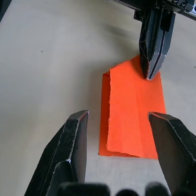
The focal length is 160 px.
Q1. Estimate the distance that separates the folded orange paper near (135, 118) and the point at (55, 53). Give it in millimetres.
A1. About 105 mm.

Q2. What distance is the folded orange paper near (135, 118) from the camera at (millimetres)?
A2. About 153 mm.

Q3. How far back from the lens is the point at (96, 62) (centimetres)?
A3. About 17.8 cm.

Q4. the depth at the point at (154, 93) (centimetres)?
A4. About 17.8 cm.

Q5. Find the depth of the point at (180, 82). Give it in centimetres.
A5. About 20.5 cm.

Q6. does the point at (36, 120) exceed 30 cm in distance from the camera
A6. No.

